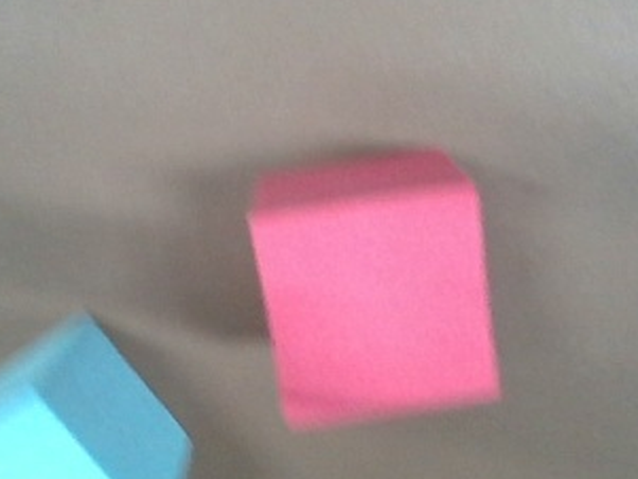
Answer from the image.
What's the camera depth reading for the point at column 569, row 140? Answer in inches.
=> 10.6
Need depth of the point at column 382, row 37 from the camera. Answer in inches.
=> 10.2
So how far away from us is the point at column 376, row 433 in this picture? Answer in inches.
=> 11.7
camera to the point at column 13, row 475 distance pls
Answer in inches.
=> 9.2
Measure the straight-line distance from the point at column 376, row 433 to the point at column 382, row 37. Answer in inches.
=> 5.5
